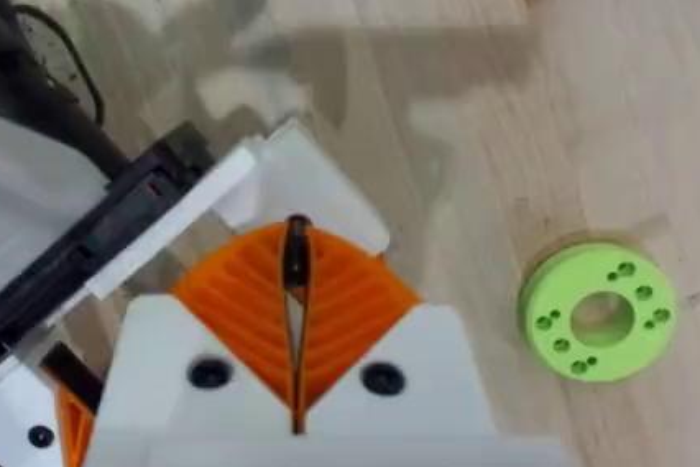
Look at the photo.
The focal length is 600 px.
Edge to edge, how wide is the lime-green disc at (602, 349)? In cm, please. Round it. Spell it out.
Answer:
nine centimetres
